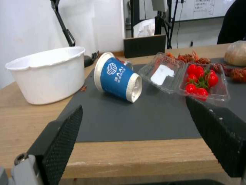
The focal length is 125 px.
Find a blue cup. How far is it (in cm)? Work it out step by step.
Position in the image: (116, 77)
Edge pixels: (95, 68), (142, 85)
Size in pixels = sqrt((142 - 95)**2 + (85 - 68)**2) = 50 px
Real size ~ 13.3 cm
Distance = focal length * real size / size in pixels = 125 * 13.3 / 50 = 33.2 cm
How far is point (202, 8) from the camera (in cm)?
232.2
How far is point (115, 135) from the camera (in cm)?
24.2
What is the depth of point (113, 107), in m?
0.320
